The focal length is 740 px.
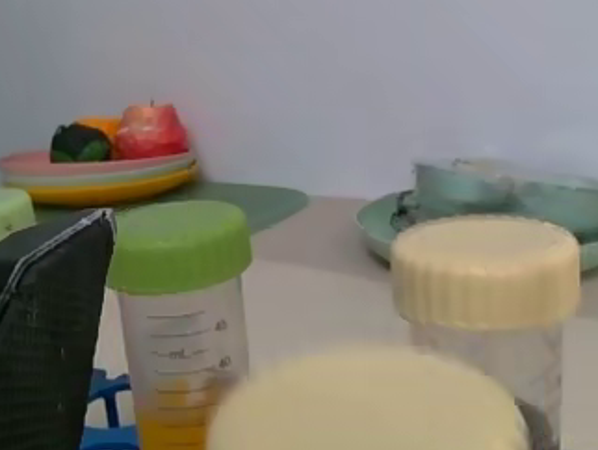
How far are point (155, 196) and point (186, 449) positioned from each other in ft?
1.914

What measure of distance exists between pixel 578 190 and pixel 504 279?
37.4cm

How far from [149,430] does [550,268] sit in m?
0.096

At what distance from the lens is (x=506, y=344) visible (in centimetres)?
12.0

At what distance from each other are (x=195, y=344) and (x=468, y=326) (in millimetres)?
61

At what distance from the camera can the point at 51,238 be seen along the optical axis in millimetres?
82

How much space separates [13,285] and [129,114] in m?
0.723

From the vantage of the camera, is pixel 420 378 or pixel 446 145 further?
pixel 446 145

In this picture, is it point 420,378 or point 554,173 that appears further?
point 554,173

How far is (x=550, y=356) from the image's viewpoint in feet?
0.410

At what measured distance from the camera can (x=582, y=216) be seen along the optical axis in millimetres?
461

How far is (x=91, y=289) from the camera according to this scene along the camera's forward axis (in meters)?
0.092

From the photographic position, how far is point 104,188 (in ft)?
2.266

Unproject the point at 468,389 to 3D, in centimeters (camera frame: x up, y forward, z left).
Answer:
(-1.7, 7.7, -1.8)

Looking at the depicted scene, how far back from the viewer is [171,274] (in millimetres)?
148

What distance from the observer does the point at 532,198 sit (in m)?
0.457

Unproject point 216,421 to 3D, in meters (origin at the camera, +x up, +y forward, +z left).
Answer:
(-0.020, 0.076, 0.008)

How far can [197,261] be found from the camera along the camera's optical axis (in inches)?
5.88

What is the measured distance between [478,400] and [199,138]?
73.5cm

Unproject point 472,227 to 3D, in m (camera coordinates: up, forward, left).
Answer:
(0.000, 0.138, -0.033)
